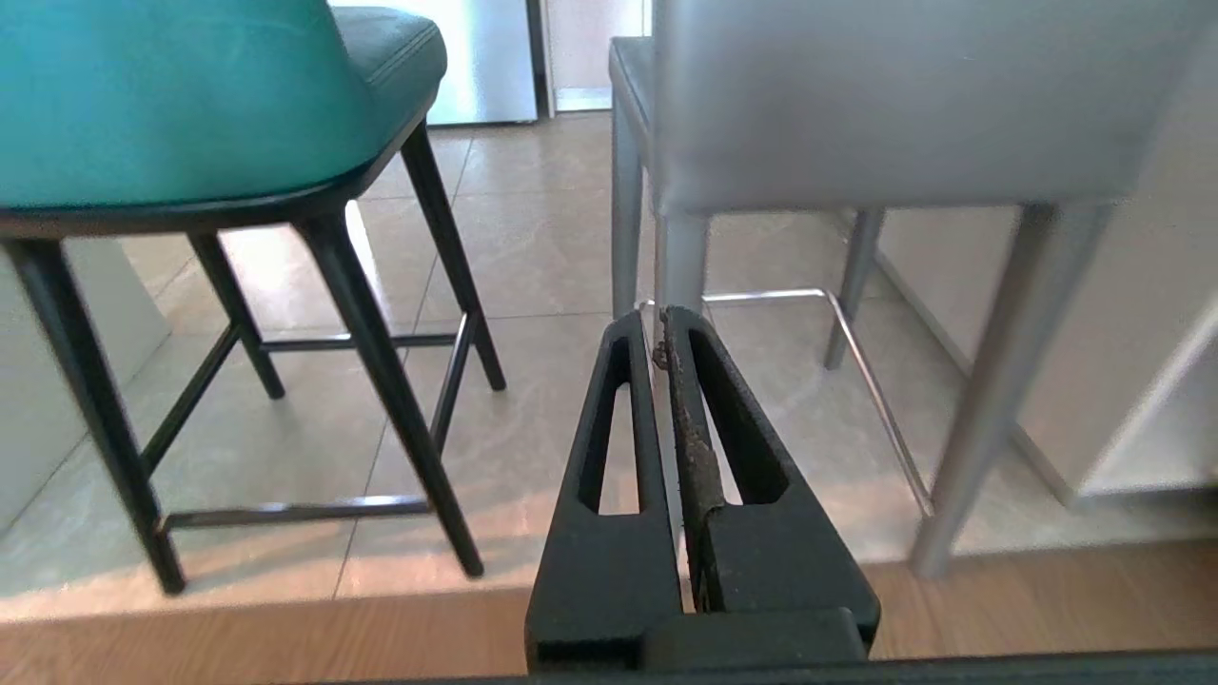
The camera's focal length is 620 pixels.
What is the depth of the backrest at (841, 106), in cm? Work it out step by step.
Real size ≈ 36.9 cm
Edge pixels: (656, 106), (1163, 106)
Size in the image = 1163 − 656 = 507 px
Depth = focal length × real size / size in the image = 620 × 36.9 / 507 = 45.1 cm
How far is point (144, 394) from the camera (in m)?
1.138
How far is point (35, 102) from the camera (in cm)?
40.4
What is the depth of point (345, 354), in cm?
121.7
